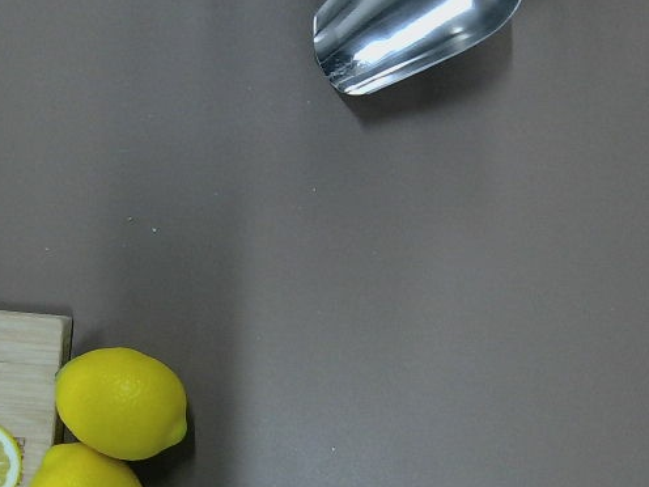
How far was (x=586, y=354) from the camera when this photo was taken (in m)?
0.417

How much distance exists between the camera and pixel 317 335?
42.1 cm

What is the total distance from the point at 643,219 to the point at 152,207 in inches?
13.38

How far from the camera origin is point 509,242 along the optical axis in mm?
422

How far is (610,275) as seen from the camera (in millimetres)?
420

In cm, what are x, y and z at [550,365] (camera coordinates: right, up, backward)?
(15.3, -8.3, -41.7)

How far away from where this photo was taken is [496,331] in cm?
41.9

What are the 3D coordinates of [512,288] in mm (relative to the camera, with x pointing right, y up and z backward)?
(128, -31, -420)

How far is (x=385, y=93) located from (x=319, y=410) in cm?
22.6

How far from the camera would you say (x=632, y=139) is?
424 millimetres

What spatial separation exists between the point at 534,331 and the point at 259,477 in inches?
8.39

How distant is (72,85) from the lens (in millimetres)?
435

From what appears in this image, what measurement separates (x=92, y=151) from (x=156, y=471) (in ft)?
0.762

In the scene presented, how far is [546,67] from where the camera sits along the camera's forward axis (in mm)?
428

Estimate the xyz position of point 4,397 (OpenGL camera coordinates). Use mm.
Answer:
(-220, -106, -406)

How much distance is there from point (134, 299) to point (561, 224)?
0.992 feet

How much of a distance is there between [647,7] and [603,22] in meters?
0.032

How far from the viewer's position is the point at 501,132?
42.6cm
